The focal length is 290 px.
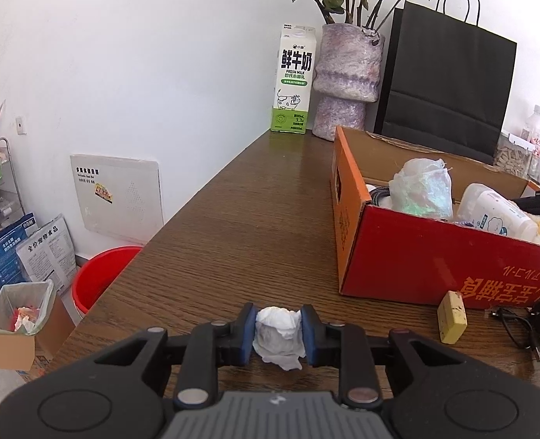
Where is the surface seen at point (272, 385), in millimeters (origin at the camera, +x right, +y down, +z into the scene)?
(1, 84, 132)

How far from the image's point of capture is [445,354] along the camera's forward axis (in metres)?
0.070

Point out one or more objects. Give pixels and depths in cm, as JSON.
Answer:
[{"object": "black bag", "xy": [449, 80], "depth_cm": 43.8}, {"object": "crumpled tissue", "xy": [278, 334], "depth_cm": 12.4}, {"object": "milk carton", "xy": [293, 80], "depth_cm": 53.3}, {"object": "vase", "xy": [346, 80], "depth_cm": 48.4}]

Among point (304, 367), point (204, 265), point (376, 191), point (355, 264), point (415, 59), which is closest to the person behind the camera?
point (304, 367)

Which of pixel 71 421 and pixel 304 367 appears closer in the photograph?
pixel 71 421

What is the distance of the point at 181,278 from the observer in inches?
7.74

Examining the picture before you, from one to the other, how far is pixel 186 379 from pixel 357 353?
0.049 meters

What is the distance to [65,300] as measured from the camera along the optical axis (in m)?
1.036

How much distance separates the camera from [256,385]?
5.18 inches

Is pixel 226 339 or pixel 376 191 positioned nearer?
pixel 226 339

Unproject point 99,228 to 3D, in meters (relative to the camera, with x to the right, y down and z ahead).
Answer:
(-0.685, 0.025, 1.021)

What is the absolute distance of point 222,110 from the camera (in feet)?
2.294

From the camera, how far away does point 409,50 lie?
437 mm

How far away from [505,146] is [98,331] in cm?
71.2

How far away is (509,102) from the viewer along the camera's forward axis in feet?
1.588

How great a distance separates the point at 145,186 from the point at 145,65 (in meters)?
0.381

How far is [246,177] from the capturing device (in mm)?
362

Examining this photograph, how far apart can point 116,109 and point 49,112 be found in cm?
38.3
